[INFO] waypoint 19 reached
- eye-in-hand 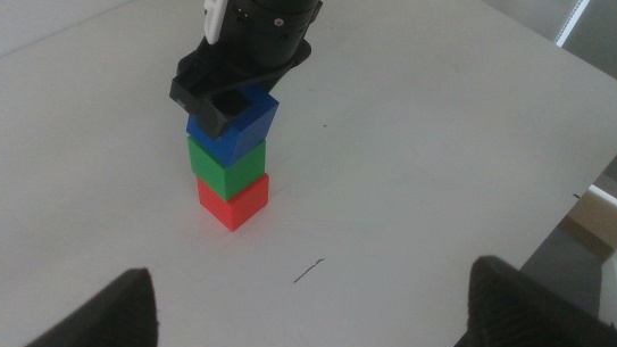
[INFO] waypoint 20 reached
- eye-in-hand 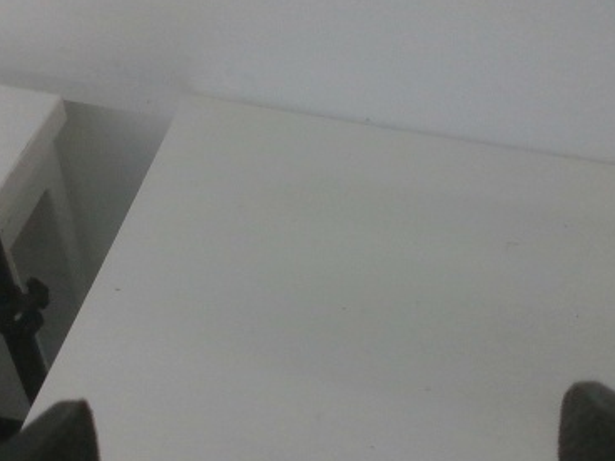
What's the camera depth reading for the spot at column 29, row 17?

approx. 647 mm

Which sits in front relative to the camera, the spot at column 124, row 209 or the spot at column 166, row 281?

the spot at column 166, row 281

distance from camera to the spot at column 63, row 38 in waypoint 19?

approx. 704 mm

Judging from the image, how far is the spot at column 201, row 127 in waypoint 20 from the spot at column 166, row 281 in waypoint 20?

approx. 176 mm

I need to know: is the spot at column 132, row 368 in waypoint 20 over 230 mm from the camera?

yes

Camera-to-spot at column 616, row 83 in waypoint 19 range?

approx. 679 mm

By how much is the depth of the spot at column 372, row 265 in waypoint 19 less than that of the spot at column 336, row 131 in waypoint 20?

148 mm

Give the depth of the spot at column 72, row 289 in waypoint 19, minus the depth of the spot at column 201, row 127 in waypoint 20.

-168 mm

